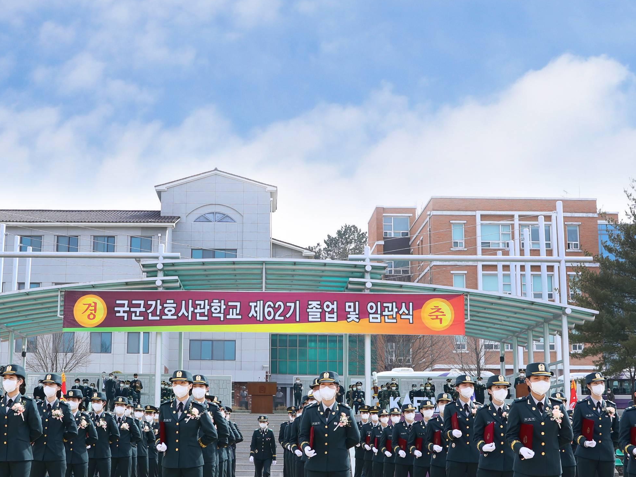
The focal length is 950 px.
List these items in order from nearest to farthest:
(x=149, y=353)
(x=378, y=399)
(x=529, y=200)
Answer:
(x=378, y=399), (x=149, y=353), (x=529, y=200)

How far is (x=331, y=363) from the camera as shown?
154ft

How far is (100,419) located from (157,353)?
1111 centimetres

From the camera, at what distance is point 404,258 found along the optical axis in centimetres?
2753

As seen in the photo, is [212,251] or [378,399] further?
[212,251]

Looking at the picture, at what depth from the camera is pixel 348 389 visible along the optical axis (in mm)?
26961

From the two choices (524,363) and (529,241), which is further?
(529,241)

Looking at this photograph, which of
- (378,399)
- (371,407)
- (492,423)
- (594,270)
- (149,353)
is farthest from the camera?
(149,353)

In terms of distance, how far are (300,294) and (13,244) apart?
117ft

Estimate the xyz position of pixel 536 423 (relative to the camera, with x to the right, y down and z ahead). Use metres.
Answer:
(2.09, 1.78, 9.13)

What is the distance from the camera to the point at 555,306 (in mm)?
25609

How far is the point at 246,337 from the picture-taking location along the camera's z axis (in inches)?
2106

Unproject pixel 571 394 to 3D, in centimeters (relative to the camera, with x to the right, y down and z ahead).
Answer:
(651, 404, 2460)

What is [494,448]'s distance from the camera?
9.77m

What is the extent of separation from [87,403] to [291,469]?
5.44 m

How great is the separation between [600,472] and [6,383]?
25.4 ft

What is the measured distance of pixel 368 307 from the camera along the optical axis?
24727mm

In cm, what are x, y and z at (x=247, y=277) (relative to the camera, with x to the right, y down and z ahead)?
(-200, 111, 2658)

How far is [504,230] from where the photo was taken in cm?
6344

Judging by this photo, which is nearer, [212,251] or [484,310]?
[484,310]

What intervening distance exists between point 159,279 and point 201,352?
29.2m

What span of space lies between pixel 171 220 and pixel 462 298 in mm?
33077

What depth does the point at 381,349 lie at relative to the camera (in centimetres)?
5249
